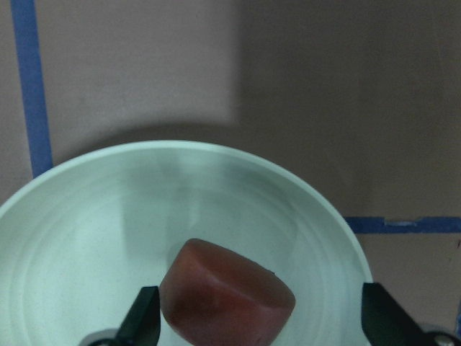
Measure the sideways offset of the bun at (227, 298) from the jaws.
14 mm to the left
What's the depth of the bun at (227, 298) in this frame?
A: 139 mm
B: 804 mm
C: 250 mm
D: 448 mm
A
